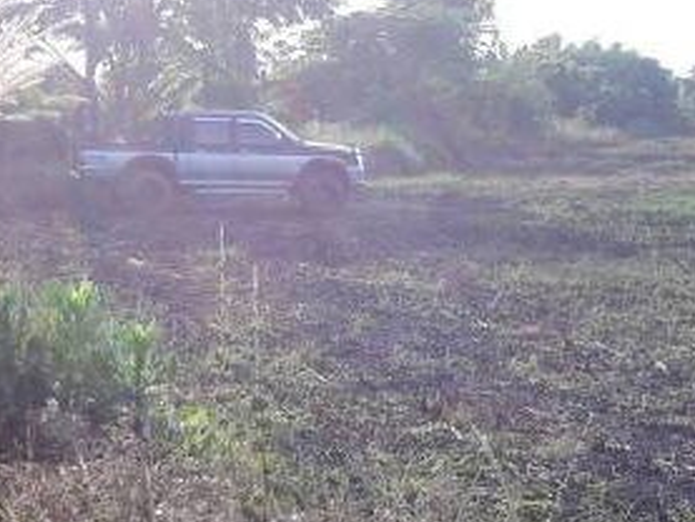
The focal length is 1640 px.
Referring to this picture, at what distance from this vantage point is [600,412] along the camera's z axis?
974 centimetres

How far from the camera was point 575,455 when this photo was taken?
27.4 ft

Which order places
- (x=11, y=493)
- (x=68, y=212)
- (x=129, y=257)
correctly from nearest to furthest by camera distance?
(x=11, y=493), (x=129, y=257), (x=68, y=212)

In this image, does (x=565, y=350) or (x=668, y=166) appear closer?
(x=565, y=350)

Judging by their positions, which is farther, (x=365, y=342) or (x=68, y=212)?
(x=68, y=212)

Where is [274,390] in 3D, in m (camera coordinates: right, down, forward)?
(-0.42, 0.74, 9.41)

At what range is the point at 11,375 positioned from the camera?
672cm

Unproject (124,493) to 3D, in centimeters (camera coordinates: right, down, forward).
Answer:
(-60, 62, 436)

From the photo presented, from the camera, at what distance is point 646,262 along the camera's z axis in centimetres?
1813

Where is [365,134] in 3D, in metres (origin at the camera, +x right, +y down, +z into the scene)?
(0.41, -2.88, 37.68)

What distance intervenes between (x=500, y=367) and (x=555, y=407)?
145 centimetres

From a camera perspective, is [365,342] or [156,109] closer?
[365,342]

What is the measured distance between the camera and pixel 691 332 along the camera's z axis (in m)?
13.1

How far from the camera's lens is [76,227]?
67.9 feet

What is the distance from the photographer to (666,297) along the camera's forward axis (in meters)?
15.3

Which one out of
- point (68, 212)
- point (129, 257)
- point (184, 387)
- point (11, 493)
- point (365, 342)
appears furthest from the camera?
point (68, 212)

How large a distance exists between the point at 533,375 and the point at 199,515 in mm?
7102

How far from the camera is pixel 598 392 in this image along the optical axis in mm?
10387

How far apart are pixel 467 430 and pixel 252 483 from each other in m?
3.77

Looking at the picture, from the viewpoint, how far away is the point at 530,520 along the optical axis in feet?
23.2

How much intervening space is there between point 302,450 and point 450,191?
2117 cm

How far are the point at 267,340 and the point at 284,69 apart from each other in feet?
106

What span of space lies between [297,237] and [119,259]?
375 centimetres
